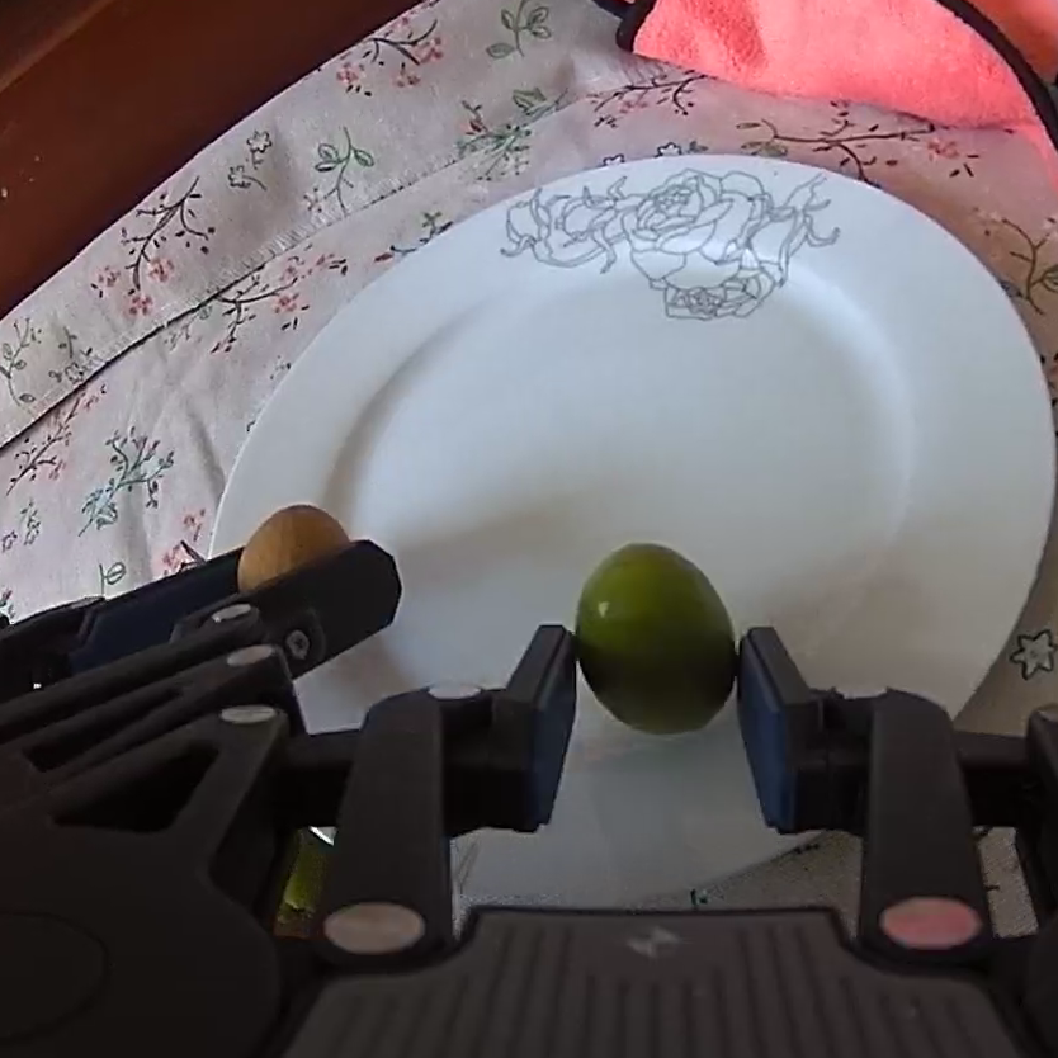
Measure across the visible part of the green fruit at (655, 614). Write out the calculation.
Actual span ≈ 3.0 cm
Opposite edges: (655, 544), (655, 732)
Span in pixels = 732 - 544 = 188 px
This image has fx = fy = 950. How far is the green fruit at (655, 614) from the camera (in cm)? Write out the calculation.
Distance = focal length × actual span / span in pixels = 950 × 3.0 / 188 = 15.2 cm
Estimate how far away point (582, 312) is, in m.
0.257
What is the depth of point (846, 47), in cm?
26.8
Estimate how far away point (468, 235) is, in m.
0.278
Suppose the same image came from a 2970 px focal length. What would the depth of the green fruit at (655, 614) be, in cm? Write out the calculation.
Distance = focal length × actual span / span in pixels = 2970 × 3.0 / 188 = 47.4 cm
